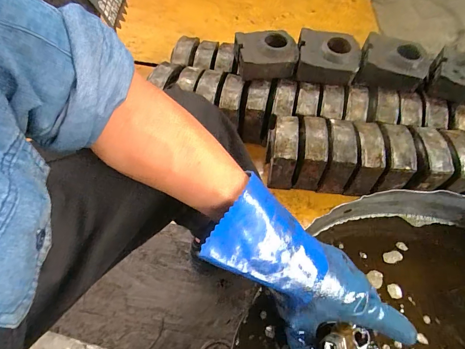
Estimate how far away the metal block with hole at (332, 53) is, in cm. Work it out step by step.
Edges: (299, 56), (361, 56)
Actual size ≈ 19.1 cm
Size in the image = 361 - 299 = 62 px
Focal length ≈ 300 px
Distance from the camera = focal length · actual size / size in the image = 300 · 19.1 / 62 = 92.4 cm
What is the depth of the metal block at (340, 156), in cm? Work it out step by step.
Edges: (346, 120), (334, 193)
Actual size ≈ 21.5 cm
Size in the image = √((346 - 334)² + (193 - 120)²) = 74 px
Distance from the camera = focal length · actual size / size in the image = 300 · 21.5 / 74 = 87.2 cm
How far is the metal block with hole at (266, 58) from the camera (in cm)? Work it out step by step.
Edges: (235, 55), (298, 55)
Actual size ≈ 19.8 cm
Size in the image = 298 - 235 = 63 px
Distance from the camera = focal length · actual size / size in the image = 300 · 19.8 / 63 = 94.3 cm
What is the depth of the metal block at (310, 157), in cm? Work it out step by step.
Edges: (317, 117), (308, 189)
Actual size ≈ 21.7 cm
Size in the image = √((317 - 308)² + (189 - 117)²) = 73 px
Distance from the camera = focal length · actual size / size in the image = 300 · 21.7 / 73 = 89.2 cm
